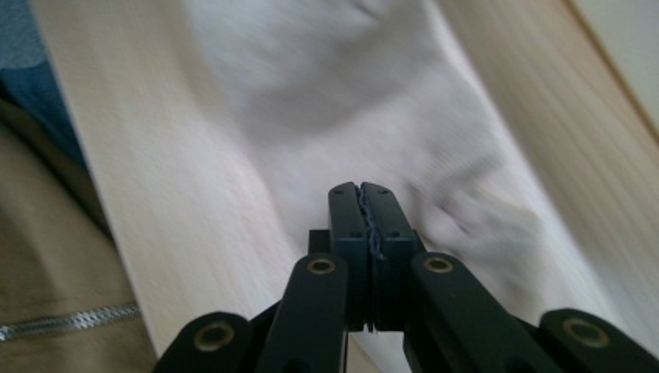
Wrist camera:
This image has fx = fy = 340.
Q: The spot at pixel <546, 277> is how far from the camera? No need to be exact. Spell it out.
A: five inches
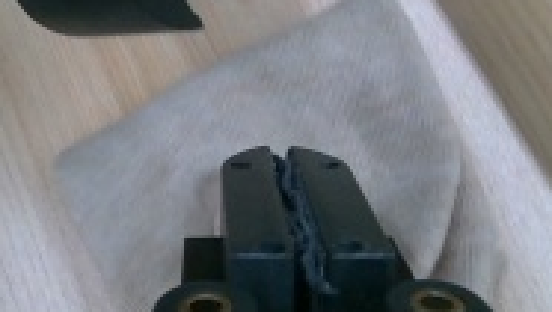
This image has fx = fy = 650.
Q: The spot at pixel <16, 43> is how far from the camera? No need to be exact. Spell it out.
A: seven inches
